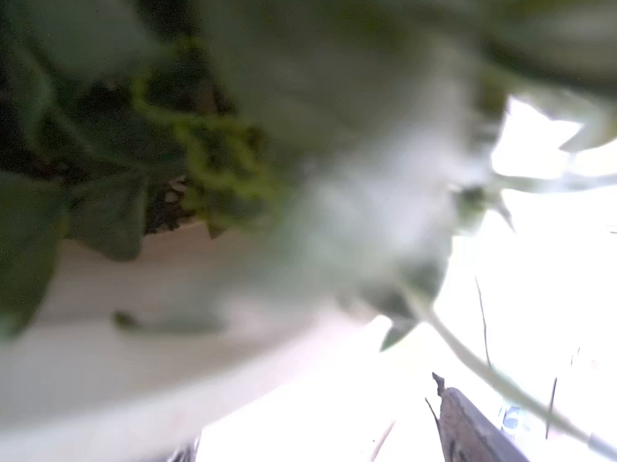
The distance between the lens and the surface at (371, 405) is 9.9 in.
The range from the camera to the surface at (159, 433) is 3.2 in.
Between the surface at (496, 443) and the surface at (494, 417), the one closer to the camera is the surface at (496, 443).
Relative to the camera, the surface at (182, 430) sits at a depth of 3.3 in.
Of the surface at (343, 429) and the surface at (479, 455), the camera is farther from the surface at (343, 429).
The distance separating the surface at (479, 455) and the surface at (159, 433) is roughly 3.1 in.
